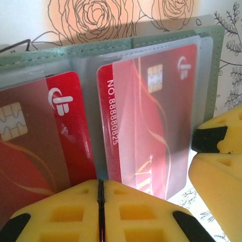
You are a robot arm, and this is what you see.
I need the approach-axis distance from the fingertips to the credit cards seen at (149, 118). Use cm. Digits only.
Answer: 1.3
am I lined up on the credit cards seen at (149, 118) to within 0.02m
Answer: Nope
